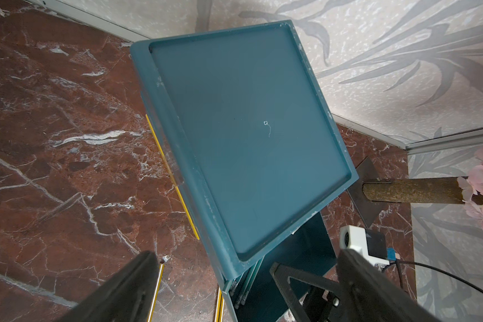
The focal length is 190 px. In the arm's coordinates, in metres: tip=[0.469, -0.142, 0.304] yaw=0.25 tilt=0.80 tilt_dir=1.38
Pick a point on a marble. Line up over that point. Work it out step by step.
Marble: at (79, 201)
Where the gripper would land: (214, 237)
Offset right in the image ≈ -0.164 m
Offset up in the image ≈ 0.028 m
Image right, in the arm's axes = (cos(yaw), sin(yaw)) = (cos(0.25), sin(0.25)) = (0.969, 0.247)
Image up, in the arm's axes = (-sin(yaw), cos(yaw)) = (-0.247, 0.969)
Move = offset right × image right + offset up × image up = -0.164 × (0.969, 0.247) + 0.028 × (-0.247, 0.969) = (-0.166, -0.013) m
New position = tip + move = (0.469, -0.142) + (-0.166, -0.013) = (0.303, -0.155) m
Length of the move = √((-0.166)² + (-0.013)²) = 0.167 m
Lined up already (within 0.02 m)? 0.167 ≥ 0.02, so no
